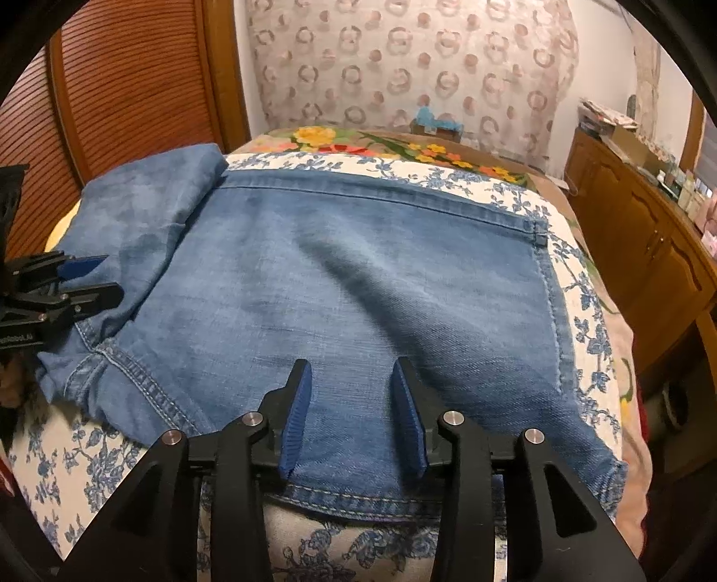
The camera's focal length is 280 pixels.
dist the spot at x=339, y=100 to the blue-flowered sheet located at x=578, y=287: 200.6 cm
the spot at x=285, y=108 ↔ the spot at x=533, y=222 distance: 217.0 cm
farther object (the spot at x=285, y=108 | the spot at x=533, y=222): the spot at x=285, y=108
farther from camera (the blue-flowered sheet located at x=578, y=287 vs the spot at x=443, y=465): the blue-flowered sheet located at x=578, y=287
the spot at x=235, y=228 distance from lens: 19.4 cm
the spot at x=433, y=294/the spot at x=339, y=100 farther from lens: the spot at x=339, y=100
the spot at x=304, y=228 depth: 19.0 cm
